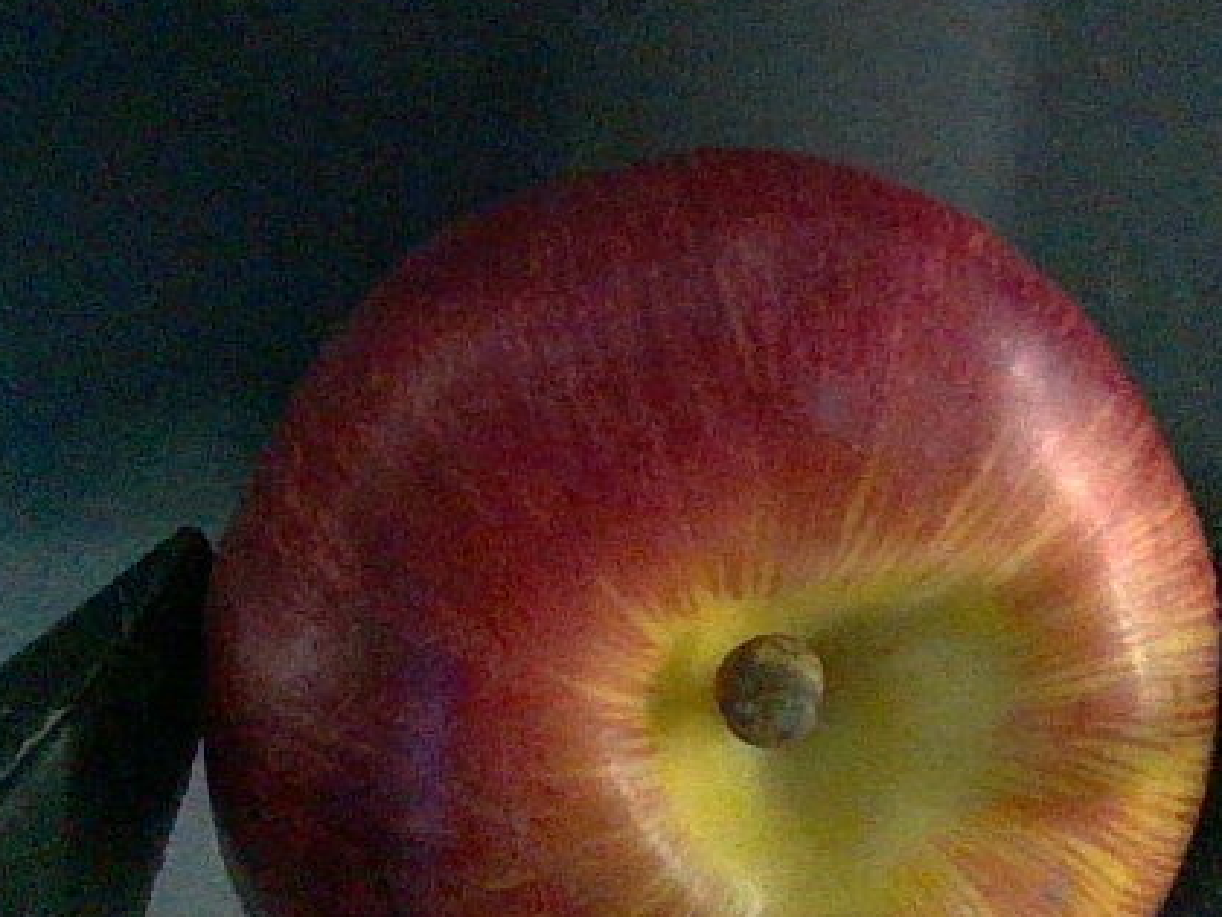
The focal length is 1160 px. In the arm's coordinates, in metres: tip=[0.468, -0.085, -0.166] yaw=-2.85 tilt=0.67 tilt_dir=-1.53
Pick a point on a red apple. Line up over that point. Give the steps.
Red apple: at (714, 612)
Where the gripper would land: (687, 579)
Offset right in the picture ≈ -0.006 m (measured in the arm's xy plane; from this camera angle, the point appears right of the landing spot)
Offset up in the picture ≈ 0.000 m
Picture right, in the arm's axes = (cos(yaw), sin(yaw)) = (cos(-2.85), sin(-2.85)) = (-0.958, -0.287)
Picture up, in the arm's axes = (-sin(yaw), cos(yaw)) = (0.287, -0.958)
Move = offset right · picture right + offset up · picture up = -0.006 · (-0.958, -0.287) + 0.000 · (0.287, -0.958) = (0.006, 0.002) m
New position = tip + move = (0.468, -0.085) + (0.006, 0.002) = (0.474, -0.083) m
Distance to move = √(0.006² + 0.002²) = 0.006 m
Lined up already (within 0.02 m)? 0.006 < 0.02, so yes
